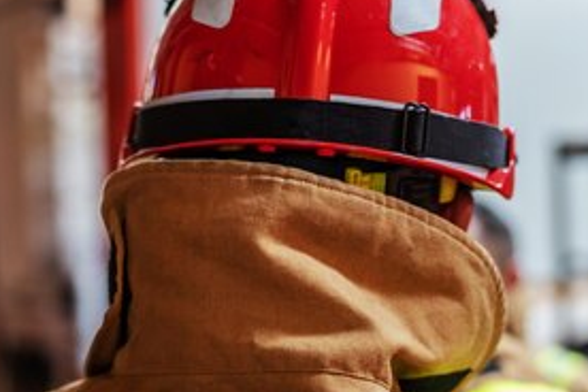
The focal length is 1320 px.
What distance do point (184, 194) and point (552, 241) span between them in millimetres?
6154

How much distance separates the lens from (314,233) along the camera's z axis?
109 centimetres

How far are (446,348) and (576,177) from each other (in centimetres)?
650

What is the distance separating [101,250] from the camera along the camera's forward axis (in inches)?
230

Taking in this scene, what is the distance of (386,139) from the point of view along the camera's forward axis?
4.03 feet

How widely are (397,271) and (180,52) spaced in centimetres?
34

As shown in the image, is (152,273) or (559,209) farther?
(559,209)

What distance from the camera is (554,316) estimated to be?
7191 mm

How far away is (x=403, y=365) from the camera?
1.13 metres

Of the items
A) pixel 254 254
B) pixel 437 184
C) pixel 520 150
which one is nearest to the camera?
pixel 254 254

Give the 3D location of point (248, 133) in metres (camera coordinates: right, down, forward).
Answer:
(-0.04, -0.06, 1.20)

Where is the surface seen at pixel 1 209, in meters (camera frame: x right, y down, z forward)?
(-1.51, 0.07, 6.75)

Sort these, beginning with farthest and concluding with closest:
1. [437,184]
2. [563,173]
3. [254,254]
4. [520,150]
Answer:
[520,150] > [563,173] > [437,184] > [254,254]

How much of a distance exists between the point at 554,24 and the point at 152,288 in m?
6.33

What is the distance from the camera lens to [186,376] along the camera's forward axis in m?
1.10

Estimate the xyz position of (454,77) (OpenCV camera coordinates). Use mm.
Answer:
(156, -115, 1307)

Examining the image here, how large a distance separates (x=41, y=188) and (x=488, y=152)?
488cm

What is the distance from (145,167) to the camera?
3.64 feet

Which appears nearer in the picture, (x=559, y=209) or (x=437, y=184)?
(x=437, y=184)

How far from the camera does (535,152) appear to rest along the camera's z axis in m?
7.16

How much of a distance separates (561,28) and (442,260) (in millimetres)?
6286

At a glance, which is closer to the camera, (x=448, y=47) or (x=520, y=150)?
(x=448, y=47)

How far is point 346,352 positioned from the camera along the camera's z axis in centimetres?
106
